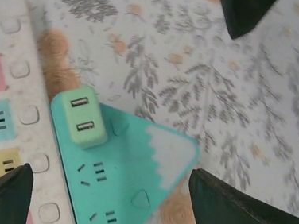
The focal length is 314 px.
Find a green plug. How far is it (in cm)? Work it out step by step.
Location: (82, 117)
Endpoints: (75, 89), (92, 146)
Span in the image = √((92 - 75)² + (146 - 89)²) = 59 px
Actual span ≈ 4.4 cm
Distance from the camera = focal length · actual span / span in the image = 314 · 4.4 / 59 = 23.4 cm
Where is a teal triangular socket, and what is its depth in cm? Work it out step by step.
Location: (133, 183)
Endpoints: (53, 125), (154, 210)
Span in the image = √((154 - 53)² + (210 - 125)²) = 132 px
Actual span ≈ 11.2 cm
Distance from the camera = focal length · actual span / span in the image = 314 · 11.2 / 132 = 26.6 cm
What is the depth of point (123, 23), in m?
0.331
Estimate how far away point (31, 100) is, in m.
0.268
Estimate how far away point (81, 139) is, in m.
0.222
